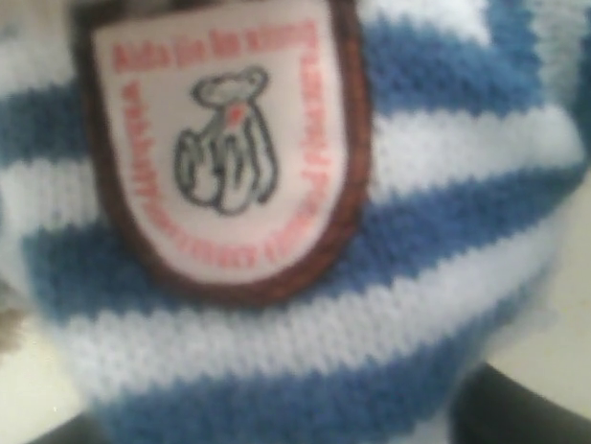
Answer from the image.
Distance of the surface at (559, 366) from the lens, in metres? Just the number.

0.219

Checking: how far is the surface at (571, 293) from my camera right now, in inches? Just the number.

8.4

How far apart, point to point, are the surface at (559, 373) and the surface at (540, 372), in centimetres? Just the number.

0.8

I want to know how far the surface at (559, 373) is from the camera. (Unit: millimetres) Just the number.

220

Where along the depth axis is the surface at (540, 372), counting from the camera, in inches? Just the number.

8.8

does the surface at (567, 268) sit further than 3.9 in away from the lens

Yes

